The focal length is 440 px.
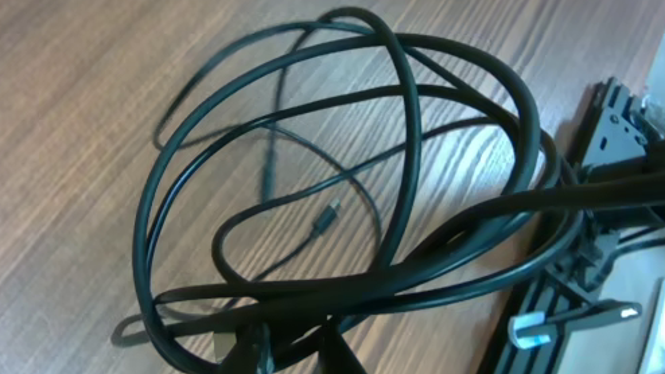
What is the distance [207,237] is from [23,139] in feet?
0.485

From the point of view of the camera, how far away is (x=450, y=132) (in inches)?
16.81

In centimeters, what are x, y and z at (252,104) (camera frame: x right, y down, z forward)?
(-6.7, -6.9, 36.0)

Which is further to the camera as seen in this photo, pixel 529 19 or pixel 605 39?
pixel 605 39

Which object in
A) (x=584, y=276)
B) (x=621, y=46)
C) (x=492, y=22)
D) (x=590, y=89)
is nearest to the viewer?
(x=584, y=276)

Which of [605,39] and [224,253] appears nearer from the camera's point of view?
[224,253]

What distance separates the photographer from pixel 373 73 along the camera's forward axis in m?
0.409

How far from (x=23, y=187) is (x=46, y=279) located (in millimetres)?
66

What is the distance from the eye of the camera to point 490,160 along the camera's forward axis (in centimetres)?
43.8

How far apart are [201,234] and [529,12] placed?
0.428 metres

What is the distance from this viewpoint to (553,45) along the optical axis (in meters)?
0.503

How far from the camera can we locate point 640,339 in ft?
5.177

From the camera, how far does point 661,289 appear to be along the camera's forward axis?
5.350 feet

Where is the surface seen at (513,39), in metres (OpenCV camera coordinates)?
(0.192, -0.157, 0.481)

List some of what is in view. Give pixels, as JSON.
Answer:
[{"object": "cables", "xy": [407, 123]}]

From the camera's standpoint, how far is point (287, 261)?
344 millimetres

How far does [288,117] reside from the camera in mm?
369

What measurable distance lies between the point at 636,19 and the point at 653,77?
1663 millimetres
